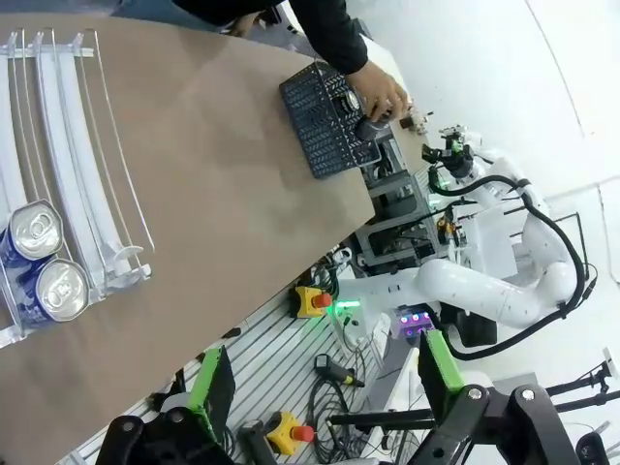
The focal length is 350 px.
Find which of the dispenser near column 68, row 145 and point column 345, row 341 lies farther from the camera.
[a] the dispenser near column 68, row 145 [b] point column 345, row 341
b

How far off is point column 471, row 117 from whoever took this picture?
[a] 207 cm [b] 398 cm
b

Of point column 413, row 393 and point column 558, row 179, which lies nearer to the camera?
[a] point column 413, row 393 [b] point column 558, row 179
a

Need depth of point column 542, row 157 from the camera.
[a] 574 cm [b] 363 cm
b

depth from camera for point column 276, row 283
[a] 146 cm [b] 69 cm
b

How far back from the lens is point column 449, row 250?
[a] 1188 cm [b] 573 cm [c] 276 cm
c

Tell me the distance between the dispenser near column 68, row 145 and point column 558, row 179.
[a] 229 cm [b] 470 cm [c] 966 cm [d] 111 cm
b

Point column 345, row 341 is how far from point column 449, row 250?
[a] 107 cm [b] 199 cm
b

